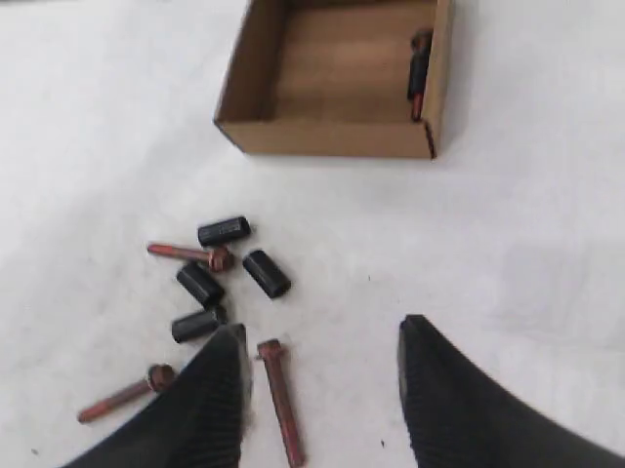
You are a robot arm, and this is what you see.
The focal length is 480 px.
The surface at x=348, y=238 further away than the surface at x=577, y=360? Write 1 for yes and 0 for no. 1
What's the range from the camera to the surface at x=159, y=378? 30 cm
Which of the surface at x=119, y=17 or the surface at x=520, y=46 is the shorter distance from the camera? the surface at x=520, y=46
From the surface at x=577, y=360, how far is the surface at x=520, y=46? 21 cm
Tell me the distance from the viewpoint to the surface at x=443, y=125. 33 cm
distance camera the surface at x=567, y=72 32 cm
